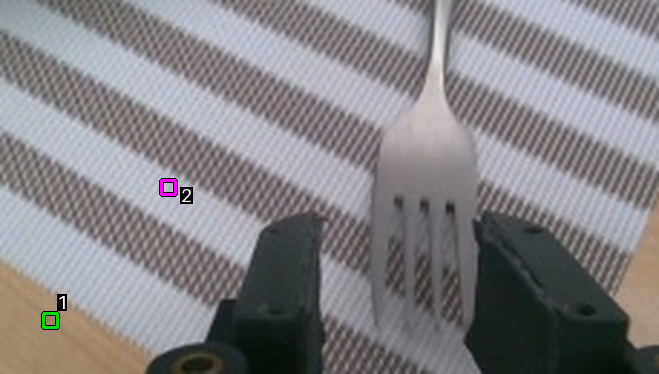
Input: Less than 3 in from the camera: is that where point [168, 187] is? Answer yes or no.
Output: no
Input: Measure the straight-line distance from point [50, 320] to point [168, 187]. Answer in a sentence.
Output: Point [50, 320] and point [168, 187] sit about 1.6 in from each other.
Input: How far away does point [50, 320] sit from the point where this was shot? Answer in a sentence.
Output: Point [50, 320] sits 5.5 in from the camera.
